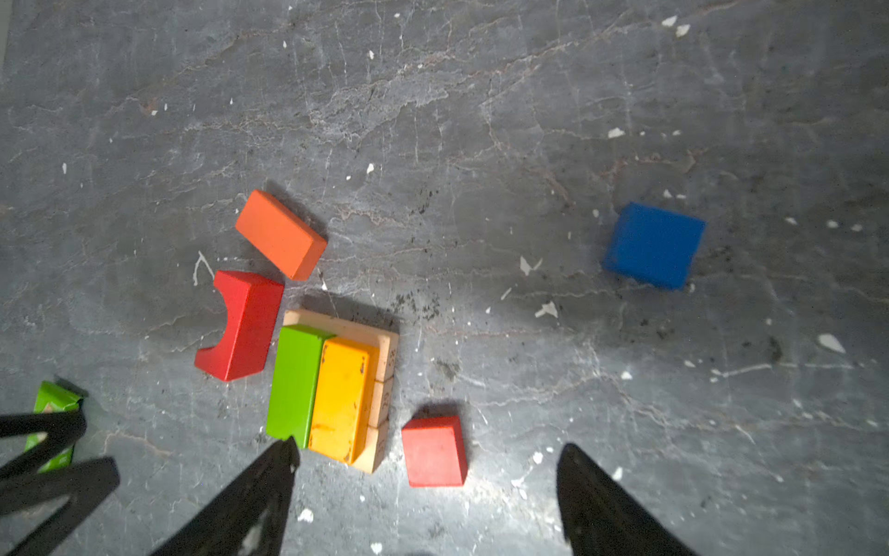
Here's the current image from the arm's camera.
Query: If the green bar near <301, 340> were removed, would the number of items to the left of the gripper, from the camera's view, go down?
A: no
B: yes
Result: B
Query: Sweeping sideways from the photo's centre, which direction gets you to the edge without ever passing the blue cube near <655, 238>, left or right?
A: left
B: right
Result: A
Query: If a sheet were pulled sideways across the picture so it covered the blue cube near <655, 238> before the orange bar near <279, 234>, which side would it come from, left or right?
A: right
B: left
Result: A
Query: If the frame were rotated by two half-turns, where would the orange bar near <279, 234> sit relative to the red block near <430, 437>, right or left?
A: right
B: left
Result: B
